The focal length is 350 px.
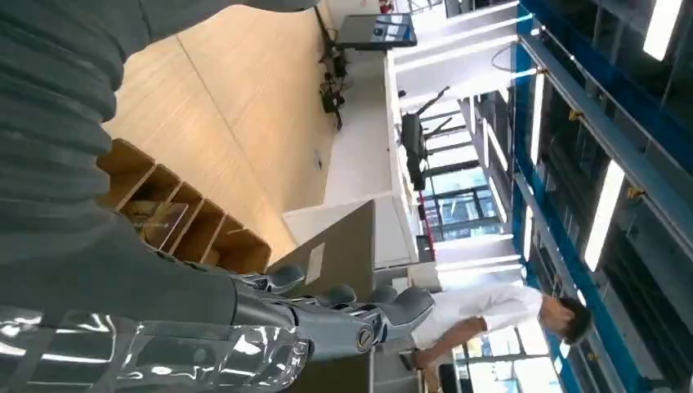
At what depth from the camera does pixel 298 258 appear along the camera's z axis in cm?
57.0

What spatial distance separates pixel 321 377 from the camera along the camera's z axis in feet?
1.201

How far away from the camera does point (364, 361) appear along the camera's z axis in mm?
338
